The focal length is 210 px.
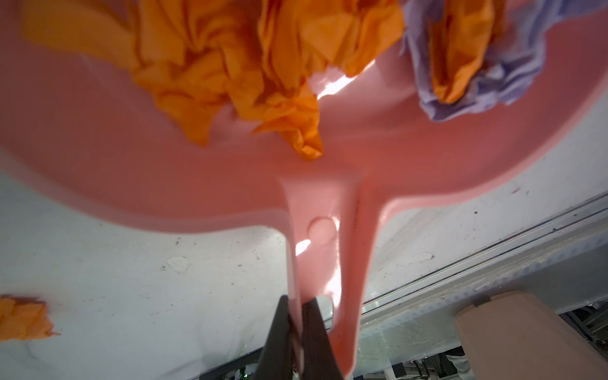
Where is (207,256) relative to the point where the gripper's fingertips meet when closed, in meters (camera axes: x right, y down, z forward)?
(-0.053, -0.013, 0.034)

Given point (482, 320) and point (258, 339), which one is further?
point (482, 320)

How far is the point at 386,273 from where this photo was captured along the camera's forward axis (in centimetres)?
18.5

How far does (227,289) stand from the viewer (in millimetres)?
157

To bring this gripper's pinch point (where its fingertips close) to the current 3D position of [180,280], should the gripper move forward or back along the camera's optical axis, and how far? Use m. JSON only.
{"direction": "forward", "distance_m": 0.046}

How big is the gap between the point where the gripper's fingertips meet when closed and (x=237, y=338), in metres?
0.188

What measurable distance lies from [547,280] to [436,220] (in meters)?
0.281

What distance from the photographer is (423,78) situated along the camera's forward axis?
61 mm

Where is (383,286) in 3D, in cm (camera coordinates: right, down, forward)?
(8.1, 8.7, 20.4)

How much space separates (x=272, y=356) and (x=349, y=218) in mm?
47

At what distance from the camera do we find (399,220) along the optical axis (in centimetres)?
13.6

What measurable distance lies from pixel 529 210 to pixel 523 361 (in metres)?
0.209

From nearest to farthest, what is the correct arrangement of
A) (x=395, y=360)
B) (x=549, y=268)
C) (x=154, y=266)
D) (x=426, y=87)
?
(x=426, y=87) < (x=154, y=266) < (x=549, y=268) < (x=395, y=360)

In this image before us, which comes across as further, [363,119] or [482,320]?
[482,320]

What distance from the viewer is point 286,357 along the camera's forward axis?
0.213 feet

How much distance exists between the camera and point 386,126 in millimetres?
85

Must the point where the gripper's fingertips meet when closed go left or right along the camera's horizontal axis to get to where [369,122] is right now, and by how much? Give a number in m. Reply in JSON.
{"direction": "right", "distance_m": 0.028}

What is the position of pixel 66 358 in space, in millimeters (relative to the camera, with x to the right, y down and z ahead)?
(-214, 148, 197)

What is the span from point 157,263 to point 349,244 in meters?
0.113

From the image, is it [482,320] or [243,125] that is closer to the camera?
[243,125]

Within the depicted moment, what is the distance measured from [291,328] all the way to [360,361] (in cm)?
50.3

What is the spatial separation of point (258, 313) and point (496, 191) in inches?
8.00

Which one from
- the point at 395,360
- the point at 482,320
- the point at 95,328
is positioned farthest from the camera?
the point at 395,360

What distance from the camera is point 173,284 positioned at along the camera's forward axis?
141mm

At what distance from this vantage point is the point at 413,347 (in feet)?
1.469

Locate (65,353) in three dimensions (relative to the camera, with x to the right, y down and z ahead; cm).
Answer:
(-20.4, 13.6, 18.8)

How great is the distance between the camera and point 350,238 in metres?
0.076
